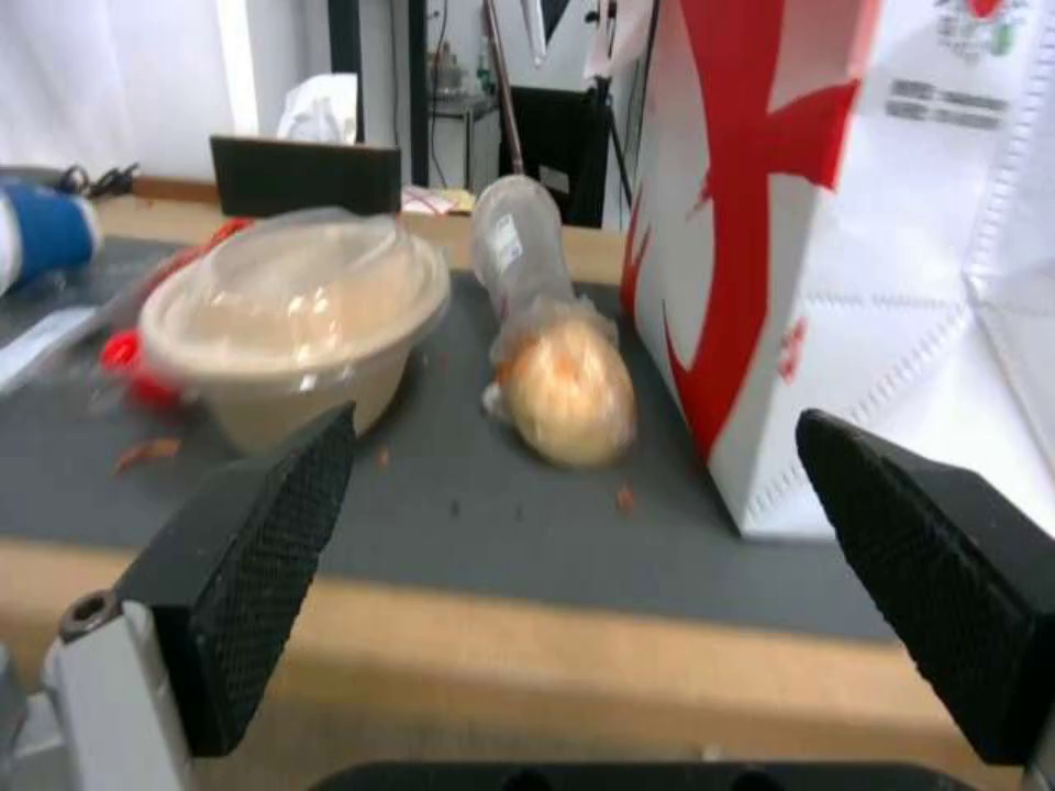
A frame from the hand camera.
As far as I can tell, the tan bun is 30.4 centimetres from the camera.
Edge to edge, the tan bun spans 7.0 centimetres.
